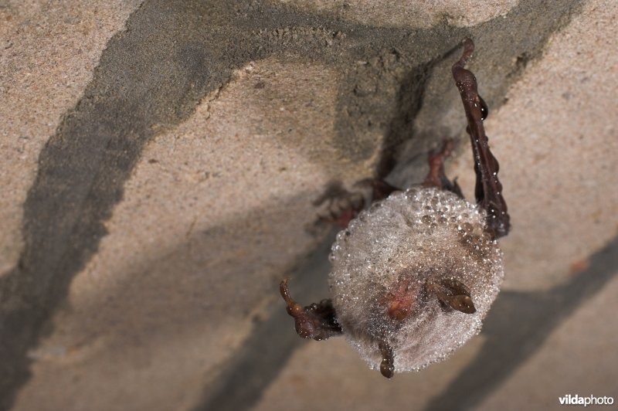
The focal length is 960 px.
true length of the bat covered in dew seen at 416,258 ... 0.057 m
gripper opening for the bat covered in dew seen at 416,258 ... 0.031 m
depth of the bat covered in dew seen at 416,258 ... 0.162 m
